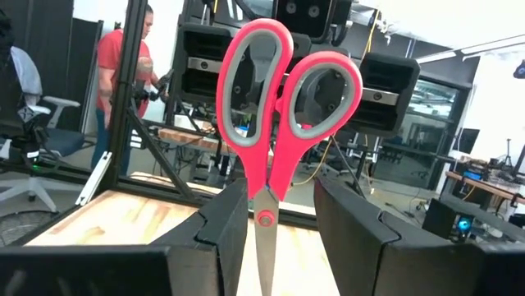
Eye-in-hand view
Verify: TCP axis passes within 0.9 cm of the blade.
A. No
B. Yes
A. No
Calculate the tool-frame translation, excluding approach, that aligns the gripper with the scissors. Answer in cm.
0.6 cm right, then 1.3 cm up
If the hand keeps moving straight where it points, how far until the fingertips are level with the blade? Answer in cm.
2.1 cm
Ignoring left-right and up-down, how far ahead of the fingers along the gripper's axis is the scissors?
A. 5.1 cm
B. 2.5 cm
C. 3.6 cm
B. 2.5 cm
